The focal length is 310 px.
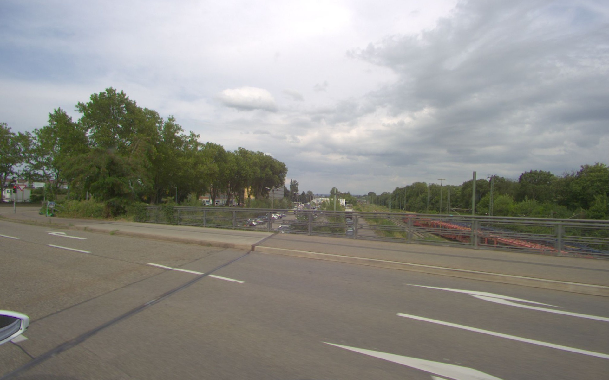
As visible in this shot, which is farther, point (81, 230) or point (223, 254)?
point (81, 230)

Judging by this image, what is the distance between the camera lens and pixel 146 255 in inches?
349

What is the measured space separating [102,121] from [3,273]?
57.5 metres

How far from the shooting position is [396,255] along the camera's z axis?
8893 mm

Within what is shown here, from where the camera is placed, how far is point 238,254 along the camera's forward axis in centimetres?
949

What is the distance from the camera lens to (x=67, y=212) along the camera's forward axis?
87.6 ft

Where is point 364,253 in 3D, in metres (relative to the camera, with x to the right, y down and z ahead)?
(1.74, 1.62, 9.10)

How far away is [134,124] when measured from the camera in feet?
190

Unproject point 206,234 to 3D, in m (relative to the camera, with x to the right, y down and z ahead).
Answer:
(-4.18, 1.59, 13.20)

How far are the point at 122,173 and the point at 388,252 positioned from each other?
2257 cm

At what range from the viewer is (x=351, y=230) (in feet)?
39.6

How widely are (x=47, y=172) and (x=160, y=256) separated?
3197 inches

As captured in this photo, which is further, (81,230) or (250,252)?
(81,230)

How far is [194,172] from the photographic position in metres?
70.9

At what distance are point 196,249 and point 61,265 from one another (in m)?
3.78

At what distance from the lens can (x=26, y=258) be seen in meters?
7.96

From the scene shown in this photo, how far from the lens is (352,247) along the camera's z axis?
33.8ft

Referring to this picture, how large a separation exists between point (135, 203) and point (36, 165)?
6029 cm

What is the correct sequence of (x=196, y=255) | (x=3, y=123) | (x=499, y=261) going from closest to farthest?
(x=499, y=261) < (x=196, y=255) < (x=3, y=123)

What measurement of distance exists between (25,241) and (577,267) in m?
17.1

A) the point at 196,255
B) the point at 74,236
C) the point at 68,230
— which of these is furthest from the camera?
the point at 68,230

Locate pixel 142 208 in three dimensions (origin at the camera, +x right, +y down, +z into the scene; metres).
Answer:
(-10.37, 0.80, 19.86)

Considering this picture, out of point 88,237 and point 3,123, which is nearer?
point 88,237
